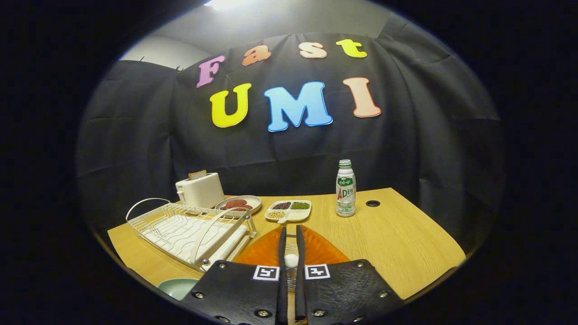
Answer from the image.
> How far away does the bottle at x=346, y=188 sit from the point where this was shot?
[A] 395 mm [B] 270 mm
A
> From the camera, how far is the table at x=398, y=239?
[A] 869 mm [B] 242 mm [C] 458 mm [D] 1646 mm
B
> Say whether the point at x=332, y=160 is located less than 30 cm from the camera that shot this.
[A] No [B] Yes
A
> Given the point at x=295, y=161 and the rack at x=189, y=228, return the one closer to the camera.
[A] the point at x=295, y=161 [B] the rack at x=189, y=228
B
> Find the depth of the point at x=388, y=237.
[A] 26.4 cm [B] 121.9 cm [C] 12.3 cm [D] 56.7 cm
A
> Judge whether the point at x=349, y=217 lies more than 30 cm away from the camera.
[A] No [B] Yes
B
